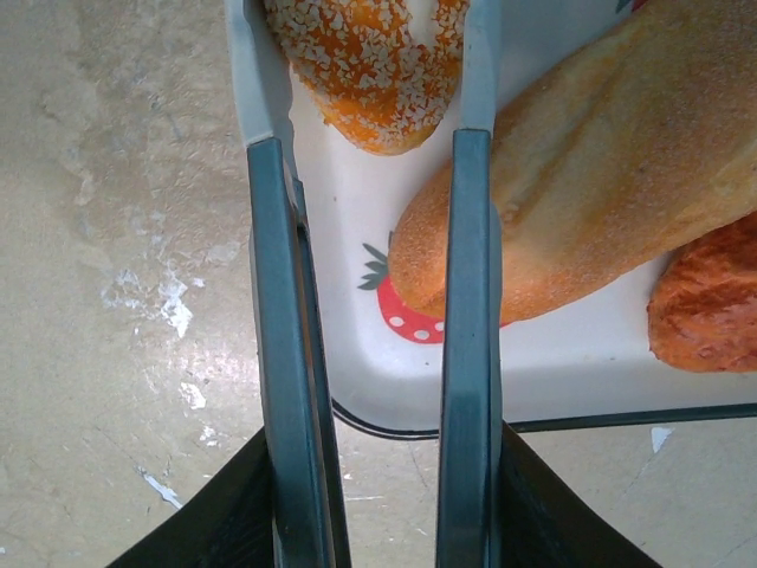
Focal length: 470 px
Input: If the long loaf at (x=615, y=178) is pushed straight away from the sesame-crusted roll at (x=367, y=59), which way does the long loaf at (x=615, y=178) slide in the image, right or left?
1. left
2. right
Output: 2.
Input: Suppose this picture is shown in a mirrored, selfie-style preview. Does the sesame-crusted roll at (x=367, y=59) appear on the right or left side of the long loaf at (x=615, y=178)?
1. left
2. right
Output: 2.
